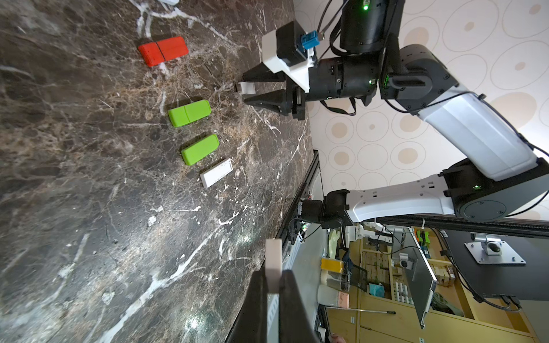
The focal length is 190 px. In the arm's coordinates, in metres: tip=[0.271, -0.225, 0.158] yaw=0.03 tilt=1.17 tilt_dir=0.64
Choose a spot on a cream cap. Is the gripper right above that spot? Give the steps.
Cream cap: pixel (273, 255)
Going straight down, the gripper lands at: (116, 242)
Gap right in the picture ≈ -0.006 m (measured in the arm's xy plane; from this camera angle, the point appears right of the landing spot)
Gap up in the picture ≈ 0.013 m (measured in the arm's xy plane; from this camera angle, the point appears below the landing spot)
Picture right, in the arm's axes = (cos(yaw), sin(yaw)) = (cos(0.03), sin(0.03)) = (1.000, 0.030)
Picture up, in the arm's axes = (-sin(yaw), cos(yaw)) = (-0.030, 1.000)
Move = gap right · picture right + gap up · picture up = -0.006 · (1.000, 0.030) + 0.013 · (-0.030, 1.000) = (-0.006, 0.013) m
Goal = tip + move = (0.271, -0.225) + (-0.006, 0.013) = (0.265, -0.212) m
Length of the move = √((-0.006)² + 0.013²) = 0.014 m
Lined up (within 0.02 m)? 0.014 < 0.02, so yes
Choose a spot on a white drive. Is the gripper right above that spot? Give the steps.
White drive: pixel (215, 177)
Going straight down, the gripper lands at: (116, 242)
Gap right in the picture ≈ 0.108 m
Gap up in the picture ≈ 0.058 m
Picture right, in the arm's axes = (cos(yaw), sin(yaw)) = (cos(0.03), sin(0.03)) = (1.000, 0.030)
Picture up, in the arm's axes = (-sin(yaw), cos(yaw)) = (-0.030, 1.000)
Move = gap right · picture right + gap up · picture up = 0.108 · (1.000, 0.030) + 0.058 · (-0.030, 1.000) = (0.106, 0.061) m
Goal = tip + move = (0.271, -0.225) + (0.106, 0.061) = (0.377, -0.164) m
Length of the move = √(0.106² + 0.061²) = 0.122 m
Lined up (within 0.02 m)? 0.122 ≥ 0.02, so no
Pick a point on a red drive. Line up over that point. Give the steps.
Red drive: pixel (163, 51)
Going straight down, the gripper lands at: (116, 242)
Gap right in the picture ≈ 0.024 m
Gap up in the picture ≈ 0.173 m
Picture right, in the arm's axes = (cos(yaw), sin(yaw)) = (cos(0.03), sin(0.03)) = (1.000, 0.030)
Picture up, in the arm's axes = (-sin(yaw), cos(yaw)) = (-0.030, 1.000)
Move = gap right · picture right + gap up · picture up = 0.024 · (1.000, 0.030) + 0.173 · (-0.030, 1.000) = (0.019, 0.174) m
Goal = tip + move = (0.271, -0.225) + (0.019, 0.174) = (0.290, -0.051) m
Length of the move = √(0.019² + 0.174²) = 0.175 m
Lined up to begin with (within 0.02 m)? 0.175 ≥ 0.02, so no
